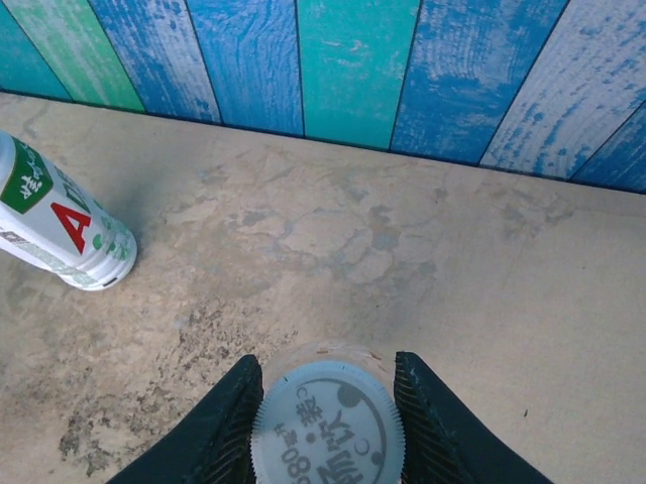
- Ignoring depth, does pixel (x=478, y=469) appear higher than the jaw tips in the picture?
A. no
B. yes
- A
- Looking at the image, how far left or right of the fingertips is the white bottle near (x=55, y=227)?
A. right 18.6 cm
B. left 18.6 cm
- B
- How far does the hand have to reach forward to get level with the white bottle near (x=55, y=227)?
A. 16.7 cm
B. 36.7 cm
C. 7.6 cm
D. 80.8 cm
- A
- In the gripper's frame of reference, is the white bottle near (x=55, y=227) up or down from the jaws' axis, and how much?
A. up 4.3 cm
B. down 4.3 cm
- B
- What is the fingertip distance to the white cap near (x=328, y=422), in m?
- 0.016 m
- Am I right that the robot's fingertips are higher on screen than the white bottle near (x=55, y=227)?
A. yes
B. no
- B
